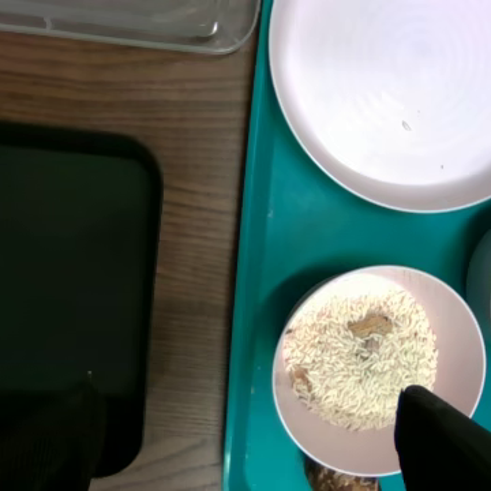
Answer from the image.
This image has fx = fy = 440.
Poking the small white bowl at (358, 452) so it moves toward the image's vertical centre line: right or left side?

right

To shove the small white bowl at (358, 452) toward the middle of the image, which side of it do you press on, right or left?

right

